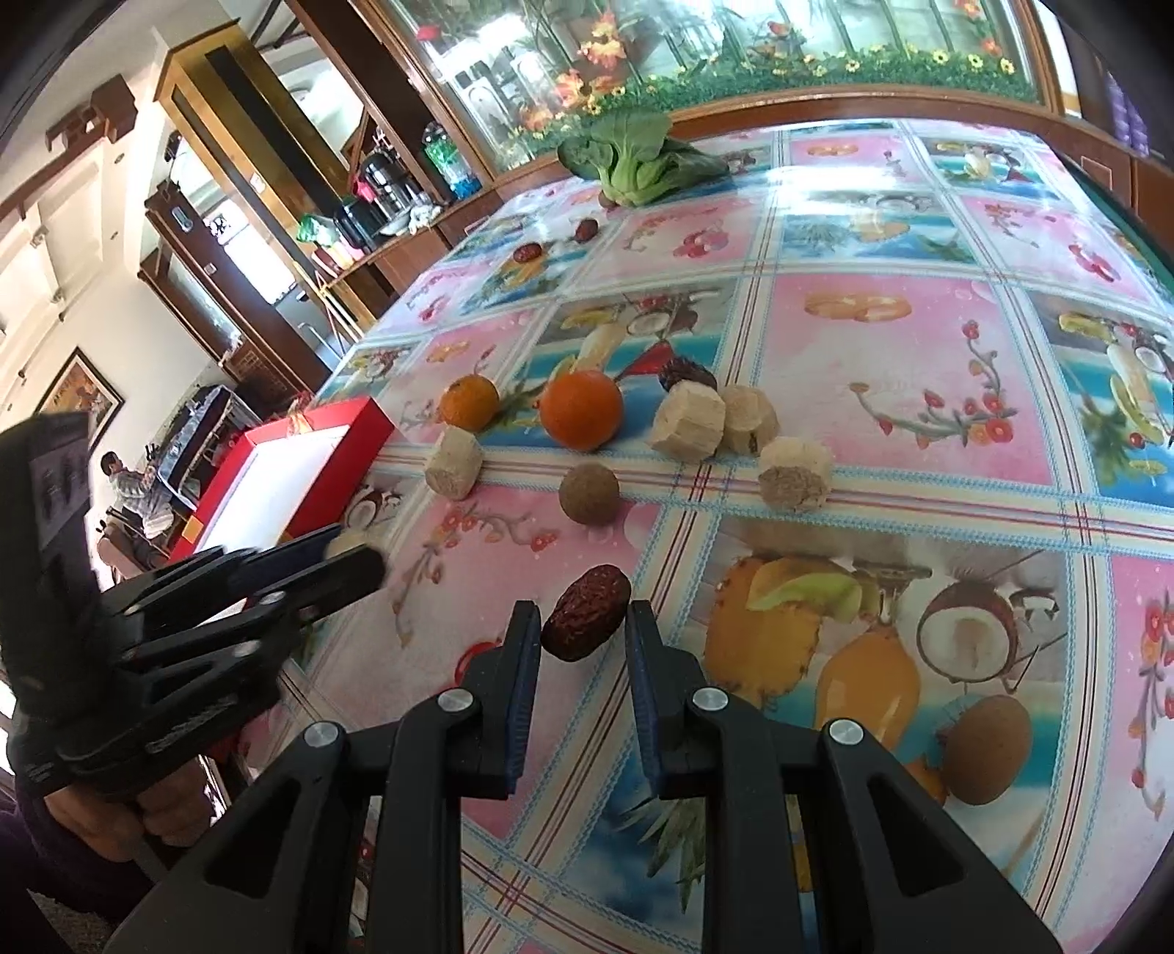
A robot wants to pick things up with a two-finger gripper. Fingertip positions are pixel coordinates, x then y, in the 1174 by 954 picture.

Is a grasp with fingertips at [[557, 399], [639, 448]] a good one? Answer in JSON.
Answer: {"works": true}

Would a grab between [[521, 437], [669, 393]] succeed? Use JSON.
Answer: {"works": true}

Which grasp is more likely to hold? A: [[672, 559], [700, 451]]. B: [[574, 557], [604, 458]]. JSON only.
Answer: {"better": "B", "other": "misses"}

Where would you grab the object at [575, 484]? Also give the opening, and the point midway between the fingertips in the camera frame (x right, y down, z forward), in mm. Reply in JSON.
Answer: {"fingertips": [[577, 550], [614, 462]], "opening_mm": 38, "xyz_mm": [5, 3, 163]}

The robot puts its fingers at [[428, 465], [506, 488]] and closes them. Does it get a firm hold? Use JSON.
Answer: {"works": true}

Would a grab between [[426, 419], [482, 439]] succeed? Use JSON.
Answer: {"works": false, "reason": "finger_hits_object"}

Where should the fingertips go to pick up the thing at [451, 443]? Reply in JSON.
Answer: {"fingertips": [[426, 528], [492, 420]]}

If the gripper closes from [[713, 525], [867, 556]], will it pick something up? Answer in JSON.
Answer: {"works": false, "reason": "misses"}

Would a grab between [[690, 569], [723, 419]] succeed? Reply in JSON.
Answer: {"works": false, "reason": "misses"}

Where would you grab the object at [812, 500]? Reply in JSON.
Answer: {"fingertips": [[713, 490], [883, 475]]}

